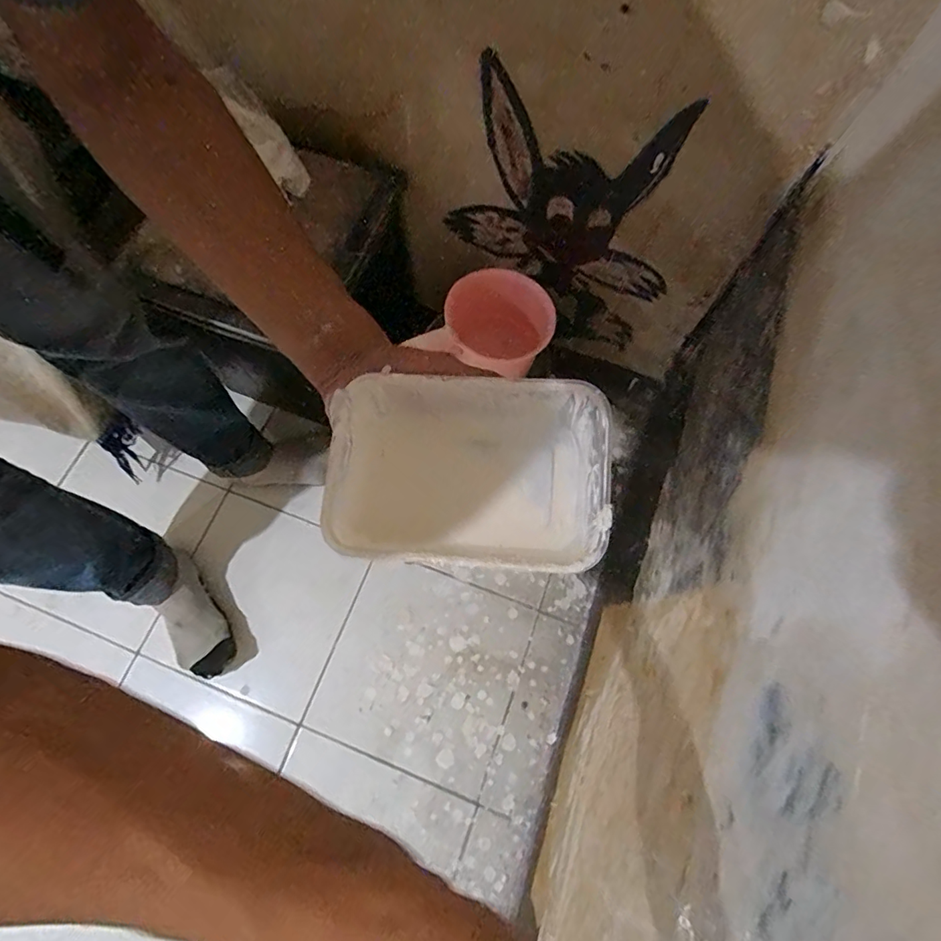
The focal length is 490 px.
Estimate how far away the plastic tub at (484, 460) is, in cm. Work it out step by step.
Endpoints: (326, 470), (611, 483)
Real span ≈ 18.5 cm
Span in the image = √((611 - 326)² + (483 - 470)²) = 285 px
Depth = focal length × real span / span in the image = 490 × 18.5 / 285 = 31.8 cm
